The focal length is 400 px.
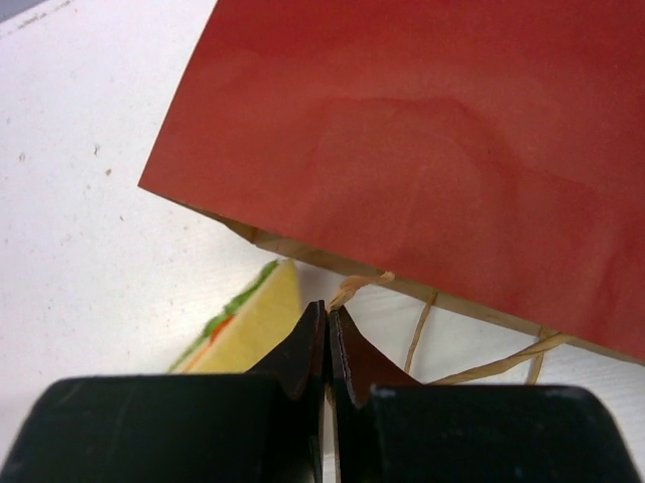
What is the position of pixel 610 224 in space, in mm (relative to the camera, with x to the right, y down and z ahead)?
(108, -9, 152)

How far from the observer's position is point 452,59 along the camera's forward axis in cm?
16.7

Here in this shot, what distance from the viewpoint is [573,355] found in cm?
24.5

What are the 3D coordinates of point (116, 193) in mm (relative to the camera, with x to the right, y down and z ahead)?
(-191, -48, 350)

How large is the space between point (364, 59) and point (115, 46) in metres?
0.312

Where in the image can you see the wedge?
(247, 327)

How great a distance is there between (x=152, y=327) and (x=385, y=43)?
0.904 feet

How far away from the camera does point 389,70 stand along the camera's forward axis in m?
0.173

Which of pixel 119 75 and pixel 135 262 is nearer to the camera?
pixel 135 262

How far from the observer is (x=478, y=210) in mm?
160

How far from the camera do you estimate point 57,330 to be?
349 mm

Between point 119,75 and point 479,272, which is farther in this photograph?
point 119,75

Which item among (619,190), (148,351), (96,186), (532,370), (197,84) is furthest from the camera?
(96,186)

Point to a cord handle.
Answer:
(355, 289)

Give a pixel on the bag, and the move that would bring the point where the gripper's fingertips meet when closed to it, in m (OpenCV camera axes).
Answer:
(434, 131), offset (0.045, -0.067, 0.017)

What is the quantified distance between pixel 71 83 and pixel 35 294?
0.672 feet

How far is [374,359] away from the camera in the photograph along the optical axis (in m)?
0.092

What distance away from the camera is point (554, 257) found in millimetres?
155

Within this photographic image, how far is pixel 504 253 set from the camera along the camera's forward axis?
15.8 cm

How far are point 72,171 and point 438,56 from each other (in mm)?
349
